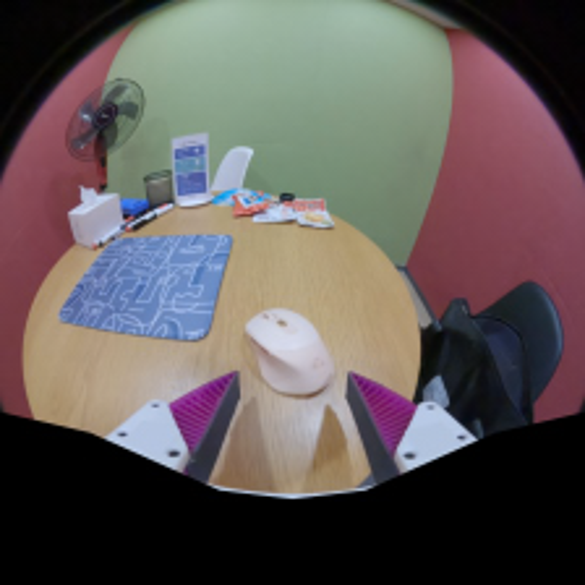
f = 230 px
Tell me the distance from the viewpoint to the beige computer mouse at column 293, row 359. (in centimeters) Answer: 20.4 cm
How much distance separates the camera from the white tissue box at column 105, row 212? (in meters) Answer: 0.372 m
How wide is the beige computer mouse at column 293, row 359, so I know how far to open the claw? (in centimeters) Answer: 6.2 cm
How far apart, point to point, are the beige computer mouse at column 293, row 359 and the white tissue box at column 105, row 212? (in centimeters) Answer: 53.5 cm
